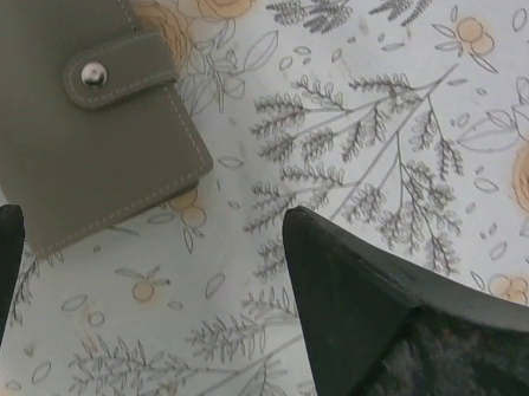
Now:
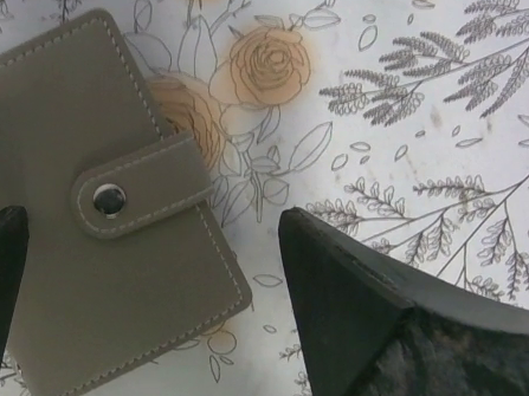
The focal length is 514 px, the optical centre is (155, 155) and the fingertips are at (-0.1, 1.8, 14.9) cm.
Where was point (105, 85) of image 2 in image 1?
out of view
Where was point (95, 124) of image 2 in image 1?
[83, 19]
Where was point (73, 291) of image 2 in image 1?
[65, 153]
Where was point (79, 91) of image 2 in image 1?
out of view
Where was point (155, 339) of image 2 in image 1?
[133, 195]
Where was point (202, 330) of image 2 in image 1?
[174, 196]
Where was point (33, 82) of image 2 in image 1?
out of view
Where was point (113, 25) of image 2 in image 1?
out of view
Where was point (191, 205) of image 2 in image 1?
[159, 81]
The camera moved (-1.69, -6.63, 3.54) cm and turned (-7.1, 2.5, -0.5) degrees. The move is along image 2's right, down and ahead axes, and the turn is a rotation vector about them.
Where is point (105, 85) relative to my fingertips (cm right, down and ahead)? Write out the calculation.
Same point in image 1: out of view, so can't triangulate
Depth ≈ 14.9 cm
Right of the camera = (x - centre x) · depth / focal length = (105 - 155) · 14.9 / 514 = -1.4 cm
Down from the camera = (y - centre y) · depth / focal length = (85 - 155) · 14.9 / 514 = -2.0 cm
From the fingertips = (right, down, depth) - fingertips = (-1.4, -2.0, 14.9) - (-0.1, 1.8, 14.9) = (-1.3, -3.8, 0.0) cm
Between the fingers? no
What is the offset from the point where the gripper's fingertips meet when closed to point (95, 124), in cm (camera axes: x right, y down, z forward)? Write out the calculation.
Same point in image 1: (83, 19)
Lens distortion: small
Corrected for the turn = (83, 19) rotated by (7.1, -2.5, 0.5) degrees = (58, -54)
Shift in y = -54 - 124 = -178 px
Pixels from centre = -54 - 155 = -209 px
Depth = (focal length · move down - pixels from centre · move ahead) / shift = (514 · (-6.63) - (-209) · 3.54) / (-178) = (-3407.82 - (-739.86)) / (-178) = -2667.96 / (-178) = 15.0 cm
Right of the camera = (x - centre x) · depth / focal length = (95 - 155) · 15.0 / 514 = -1.8 cm
Down from the camera = (y - centre y) · depth / focal length = (124 - 155) · 15.0 / 514 = -0.9 cm
From the fingertips = (right, down, depth) - fingertips = (-1.8, -0.9, 15.0) - (-0.1, 1.8, 14.9) = (-1.7, -2.7, 0.1) cm
Between the fingers? no
